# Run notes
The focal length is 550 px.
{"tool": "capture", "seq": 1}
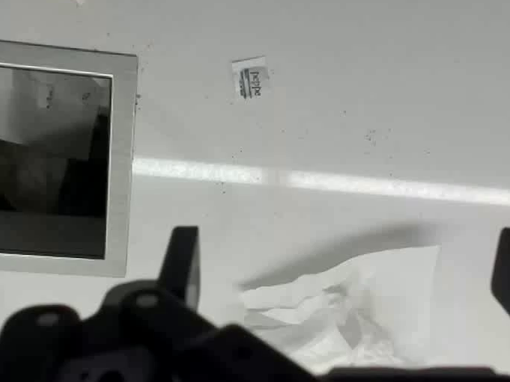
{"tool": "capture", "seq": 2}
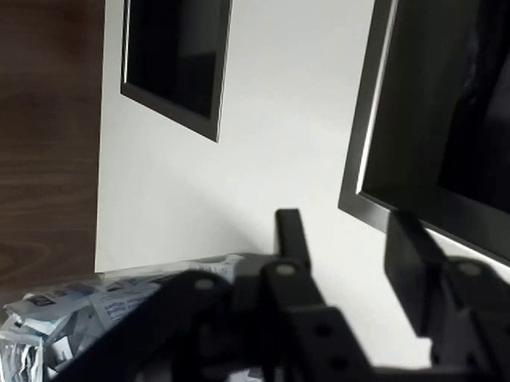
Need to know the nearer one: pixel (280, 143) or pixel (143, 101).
Pixel (280, 143)

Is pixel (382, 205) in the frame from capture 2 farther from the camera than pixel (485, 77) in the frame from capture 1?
No

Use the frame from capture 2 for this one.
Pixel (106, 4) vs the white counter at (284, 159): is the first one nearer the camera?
No

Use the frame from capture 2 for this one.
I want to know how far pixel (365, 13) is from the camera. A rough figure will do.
Approximately 0.36 m

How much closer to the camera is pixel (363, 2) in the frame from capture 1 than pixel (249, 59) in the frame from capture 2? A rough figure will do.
0.07 m

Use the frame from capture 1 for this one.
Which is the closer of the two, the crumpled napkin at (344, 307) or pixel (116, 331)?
Pixel (116, 331)

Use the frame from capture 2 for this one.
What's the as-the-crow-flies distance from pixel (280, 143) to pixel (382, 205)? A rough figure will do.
Approximately 0.12 m

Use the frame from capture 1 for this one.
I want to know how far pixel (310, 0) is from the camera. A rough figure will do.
Approximately 0.40 m

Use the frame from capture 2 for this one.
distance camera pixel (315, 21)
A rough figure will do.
Approximately 0.40 m

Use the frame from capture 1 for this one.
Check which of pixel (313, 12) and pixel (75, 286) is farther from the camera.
Pixel (75, 286)

